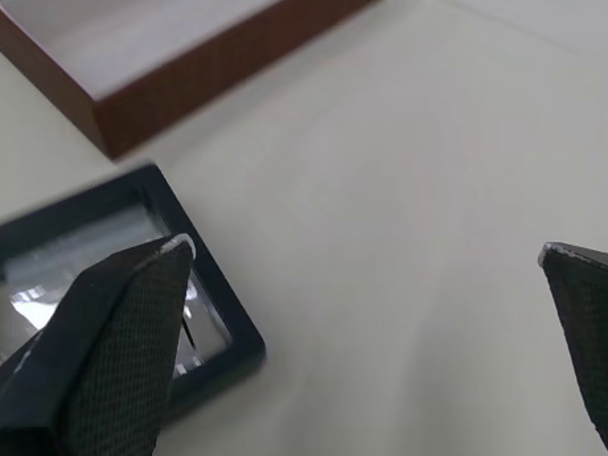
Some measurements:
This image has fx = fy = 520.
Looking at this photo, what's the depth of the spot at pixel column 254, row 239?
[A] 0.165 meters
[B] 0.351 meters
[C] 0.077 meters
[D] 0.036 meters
[A]
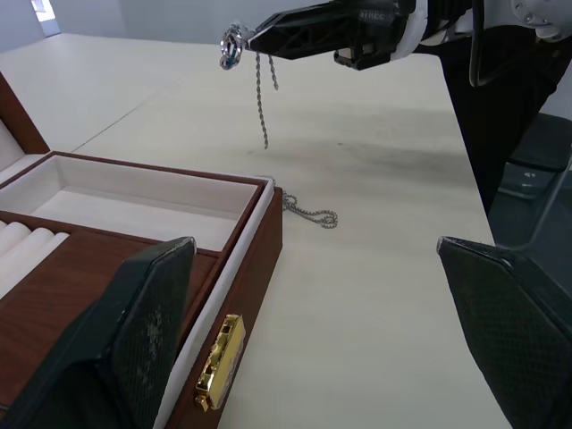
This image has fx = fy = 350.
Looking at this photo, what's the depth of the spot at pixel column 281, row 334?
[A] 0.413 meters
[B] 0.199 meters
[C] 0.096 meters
[B]
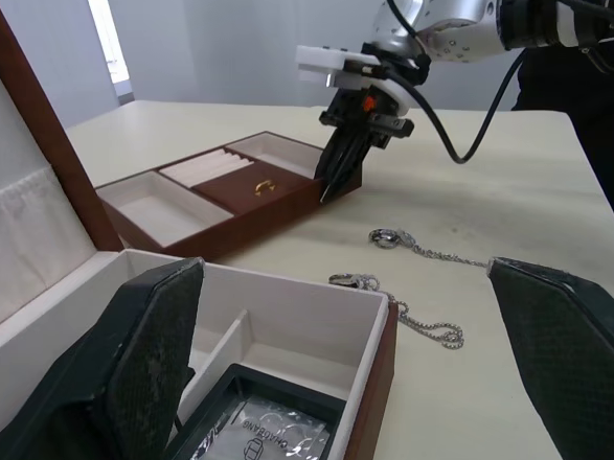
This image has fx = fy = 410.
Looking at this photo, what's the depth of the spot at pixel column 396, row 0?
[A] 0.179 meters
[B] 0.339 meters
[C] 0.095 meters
[B]
